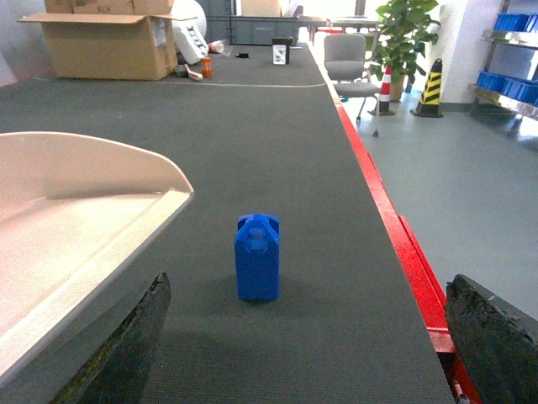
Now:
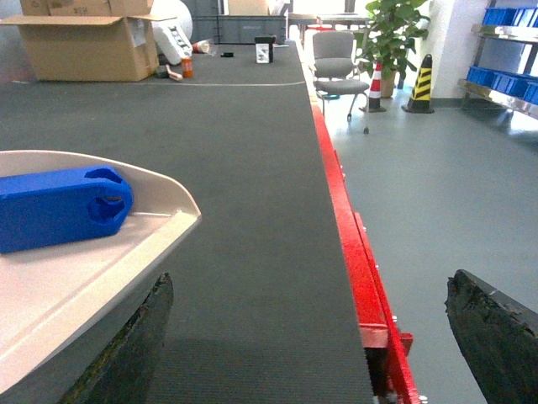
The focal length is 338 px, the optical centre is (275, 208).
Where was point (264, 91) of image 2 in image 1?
[286, 92]
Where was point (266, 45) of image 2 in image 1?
[283, 47]
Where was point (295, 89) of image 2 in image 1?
[317, 91]
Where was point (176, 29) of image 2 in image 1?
[193, 28]
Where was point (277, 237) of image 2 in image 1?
[328, 239]
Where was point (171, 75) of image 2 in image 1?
[190, 74]
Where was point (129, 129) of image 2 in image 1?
[159, 127]
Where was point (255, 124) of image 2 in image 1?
[284, 126]
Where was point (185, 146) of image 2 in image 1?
[217, 145]
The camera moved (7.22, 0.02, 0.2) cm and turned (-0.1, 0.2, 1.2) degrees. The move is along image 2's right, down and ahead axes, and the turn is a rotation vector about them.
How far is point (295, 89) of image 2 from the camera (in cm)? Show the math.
Match in image 1: (317, 91)
Lens distortion: small
Without the rotation = (317, 91) rotated by (0.1, -0.2, -1.2) degrees = (313, 90)
Shift in x = 313 - 295 = 18 px
Pixels from centre = 313 - 275 = 38 px
Depth = (focal length * move right - pixels from centre * move ahead) / shift = (338 * 7.22 - 38 * 0.2) / 18 = (2440.36 - 7.6) / 18 = 2432.76 / 18 = 135.2 cm
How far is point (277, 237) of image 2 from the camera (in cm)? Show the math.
Match in image 1: (328, 239)
Lens distortion: small
Without the rotation = (328, 239) rotated by (0.1, -0.2, -1.2) degrees = (327, 237)
Shift in x = 327 - 277 = 50 px
Pixels from centre = 327 - 275 = 52 px
Depth = (focal length * move right - pixels from centre * move ahead) / shift = (338 * 7.22 - 52 * 0.2) / 50 = (2440.36 - 10.4) / 50 = 2429.96 / 50 = 48.6 cm
